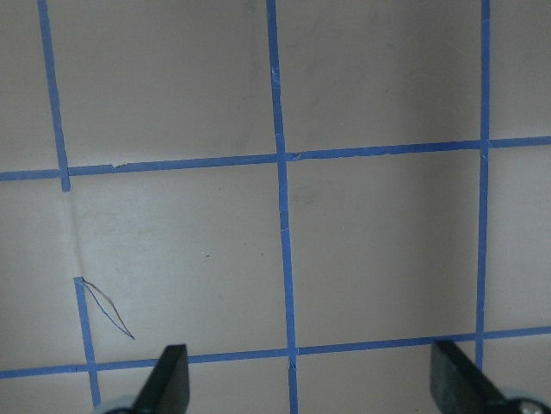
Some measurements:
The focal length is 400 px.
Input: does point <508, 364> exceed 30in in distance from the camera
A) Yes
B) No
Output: B
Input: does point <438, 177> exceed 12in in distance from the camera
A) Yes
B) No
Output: A
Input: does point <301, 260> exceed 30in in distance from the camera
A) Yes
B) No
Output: B
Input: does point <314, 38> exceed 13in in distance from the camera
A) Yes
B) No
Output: A
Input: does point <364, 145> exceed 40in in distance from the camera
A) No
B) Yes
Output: A
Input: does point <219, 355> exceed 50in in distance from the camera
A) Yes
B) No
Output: B
